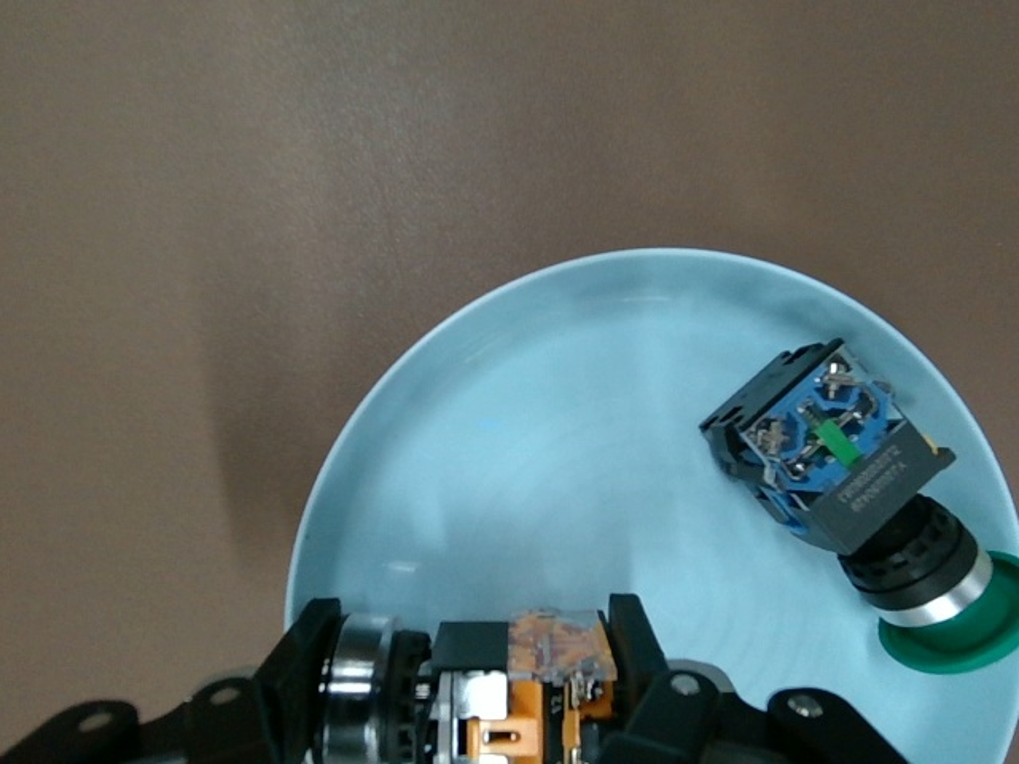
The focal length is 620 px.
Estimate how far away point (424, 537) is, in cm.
16.3
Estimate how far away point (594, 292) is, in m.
0.156
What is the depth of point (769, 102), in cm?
16.9
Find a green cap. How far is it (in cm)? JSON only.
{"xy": [964, 627], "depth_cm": 14.1}
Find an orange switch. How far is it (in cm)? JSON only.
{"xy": [535, 677], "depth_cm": 12.6}
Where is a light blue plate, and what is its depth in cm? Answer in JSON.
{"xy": [526, 414], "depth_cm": 16.3}
